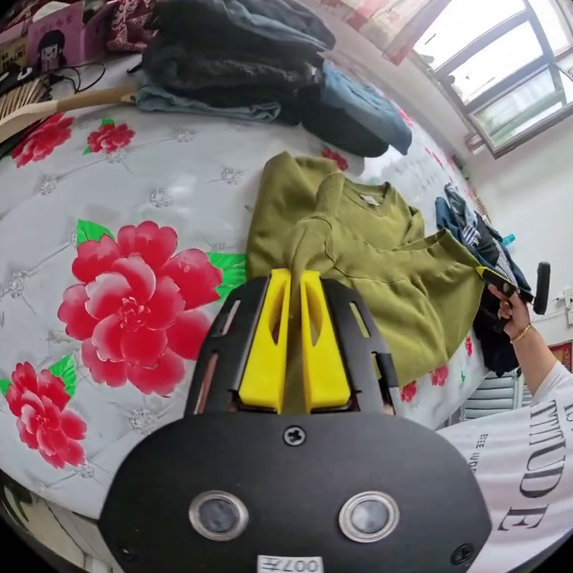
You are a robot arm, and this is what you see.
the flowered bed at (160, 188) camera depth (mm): 315
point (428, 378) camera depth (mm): 508
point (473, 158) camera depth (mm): 1769
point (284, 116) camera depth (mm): 486
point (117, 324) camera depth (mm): 247
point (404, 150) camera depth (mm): 578
